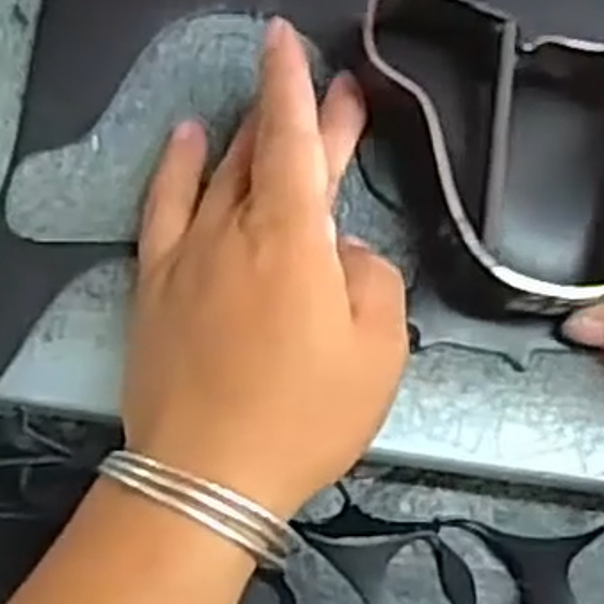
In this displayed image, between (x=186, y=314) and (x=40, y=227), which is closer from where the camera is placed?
(x=186, y=314)

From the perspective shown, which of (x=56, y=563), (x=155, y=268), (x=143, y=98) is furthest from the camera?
(x=143, y=98)

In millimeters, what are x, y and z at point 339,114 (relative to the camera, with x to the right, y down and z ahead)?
(13, -62, 378)

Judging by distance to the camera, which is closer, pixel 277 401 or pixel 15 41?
pixel 277 401

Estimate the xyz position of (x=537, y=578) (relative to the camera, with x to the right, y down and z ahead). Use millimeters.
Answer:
(86, 100, 390)

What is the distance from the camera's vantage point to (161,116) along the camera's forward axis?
1.287 ft

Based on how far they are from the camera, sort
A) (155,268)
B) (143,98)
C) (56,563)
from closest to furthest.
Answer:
(56,563) < (155,268) < (143,98)

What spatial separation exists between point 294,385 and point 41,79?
15.3 centimetres

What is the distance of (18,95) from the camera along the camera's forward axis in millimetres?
389

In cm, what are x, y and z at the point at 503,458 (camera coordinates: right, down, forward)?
(6.9, 5.3, 37.0)

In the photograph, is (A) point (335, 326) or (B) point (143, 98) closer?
(A) point (335, 326)

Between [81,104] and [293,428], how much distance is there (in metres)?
0.147

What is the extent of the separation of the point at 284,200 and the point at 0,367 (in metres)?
0.114

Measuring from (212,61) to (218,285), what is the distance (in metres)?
0.107

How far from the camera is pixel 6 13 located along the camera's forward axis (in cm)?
39.5

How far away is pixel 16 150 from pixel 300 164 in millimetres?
108

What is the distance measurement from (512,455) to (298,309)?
0.104 meters

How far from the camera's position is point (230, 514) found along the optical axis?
304 millimetres

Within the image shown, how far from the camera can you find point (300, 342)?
1.024 ft

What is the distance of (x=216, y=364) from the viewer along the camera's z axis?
31.3 cm

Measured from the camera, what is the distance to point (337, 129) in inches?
14.75

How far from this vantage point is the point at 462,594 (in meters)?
0.389

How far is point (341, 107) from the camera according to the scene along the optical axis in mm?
379
